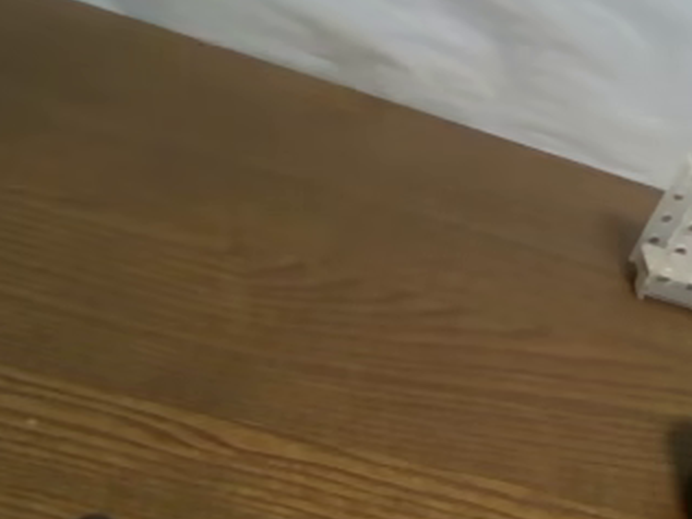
Q1. The spot at (284, 203) is how far from the camera? No need to be exact.
A1. Approx. 452 mm

Q2. what is distance between the spot at (549, 258) and the spot at (503, 489)
No need to be exact.
A2. Approx. 209 mm

Q3. What's the z-distance of the spot at (18, 443) from the camera? No need to be exact.
A3. Approx. 283 mm

Q4. Figure out whether the spot at (49, 437) or the spot at (424, 373) is nearer the camera.
A4. The spot at (49, 437)

Q5. Depth reading at the spot at (549, 258)? No need to be exact.
A5. Approx. 474 mm

Q6. Is the spot at (503, 489) less than 540 mm from the camera? Reply YES or NO.
A6. YES

Q7. Checking: how far is the spot at (553, 341) from my camera right now? No need to be exact.
A7. Approx. 400 mm

